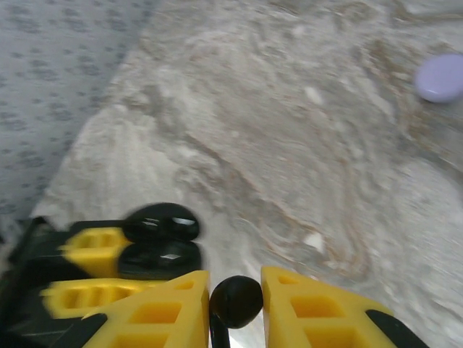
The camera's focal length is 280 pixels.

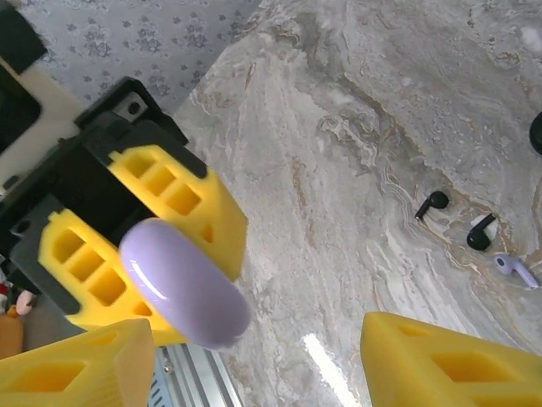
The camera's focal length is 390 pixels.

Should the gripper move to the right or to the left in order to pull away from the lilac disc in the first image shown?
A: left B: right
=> A
